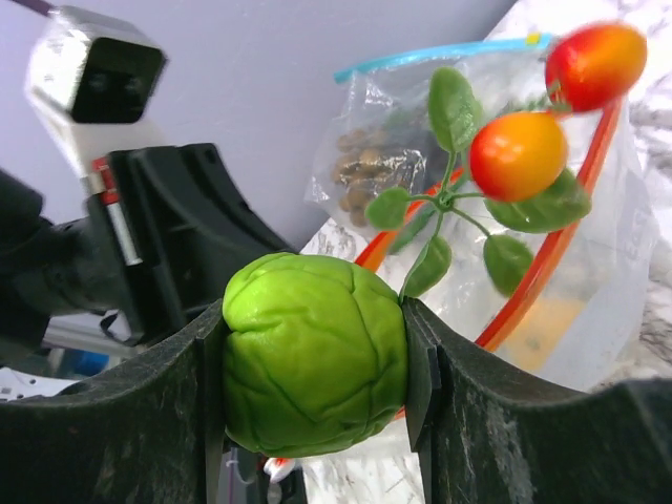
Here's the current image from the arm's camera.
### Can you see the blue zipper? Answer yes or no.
Yes.

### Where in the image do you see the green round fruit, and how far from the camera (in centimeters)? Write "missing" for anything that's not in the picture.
(316, 379), 10.9 centimetres

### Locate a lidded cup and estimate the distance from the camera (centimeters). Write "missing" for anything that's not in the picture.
missing

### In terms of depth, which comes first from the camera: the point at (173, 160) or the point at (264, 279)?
The point at (264, 279).

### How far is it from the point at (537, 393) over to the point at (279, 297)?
Approximately 7.1 centimetres.

